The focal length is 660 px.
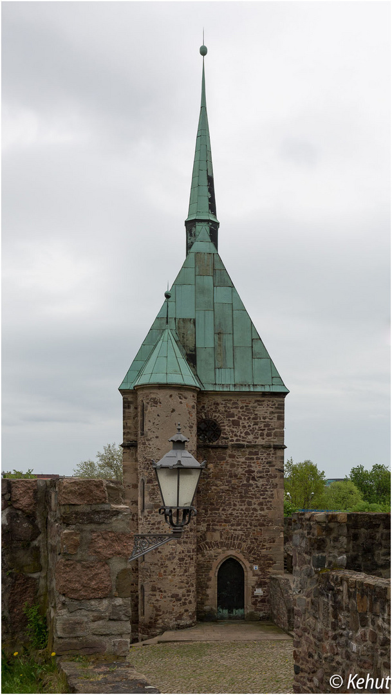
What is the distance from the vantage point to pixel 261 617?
20312 millimetres

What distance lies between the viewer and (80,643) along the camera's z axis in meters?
4.28

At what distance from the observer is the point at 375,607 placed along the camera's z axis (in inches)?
236

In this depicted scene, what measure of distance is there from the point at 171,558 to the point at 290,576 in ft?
13.1

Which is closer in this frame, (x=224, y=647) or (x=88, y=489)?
(x=88, y=489)

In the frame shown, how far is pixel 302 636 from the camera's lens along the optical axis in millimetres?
8219

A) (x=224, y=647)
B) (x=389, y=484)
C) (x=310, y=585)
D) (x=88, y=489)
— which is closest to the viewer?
(x=88, y=489)

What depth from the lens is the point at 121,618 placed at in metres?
4.39

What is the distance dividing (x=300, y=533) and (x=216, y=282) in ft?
51.2

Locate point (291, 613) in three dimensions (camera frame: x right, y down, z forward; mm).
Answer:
(2618, 7314, 18109)

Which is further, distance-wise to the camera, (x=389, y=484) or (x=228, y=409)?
(x=389, y=484)

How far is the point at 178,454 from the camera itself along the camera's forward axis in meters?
6.75

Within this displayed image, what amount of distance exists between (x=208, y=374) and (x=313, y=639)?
560 inches

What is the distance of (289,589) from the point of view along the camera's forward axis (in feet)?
61.4

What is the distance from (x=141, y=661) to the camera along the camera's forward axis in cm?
1492

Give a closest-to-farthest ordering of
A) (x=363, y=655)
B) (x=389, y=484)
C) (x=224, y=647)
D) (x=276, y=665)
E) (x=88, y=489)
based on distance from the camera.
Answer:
(x=88, y=489) → (x=363, y=655) → (x=276, y=665) → (x=224, y=647) → (x=389, y=484)

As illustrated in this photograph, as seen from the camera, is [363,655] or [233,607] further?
[233,607]

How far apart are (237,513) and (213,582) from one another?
85.5 inches

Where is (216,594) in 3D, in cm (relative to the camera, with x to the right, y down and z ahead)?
(63, 757, 2020)

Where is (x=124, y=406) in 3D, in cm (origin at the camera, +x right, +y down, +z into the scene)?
(-233, 192, 2145)

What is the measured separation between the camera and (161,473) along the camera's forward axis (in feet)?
21.6

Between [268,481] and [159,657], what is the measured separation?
7.18 meters

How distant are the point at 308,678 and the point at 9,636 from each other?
4.68 m
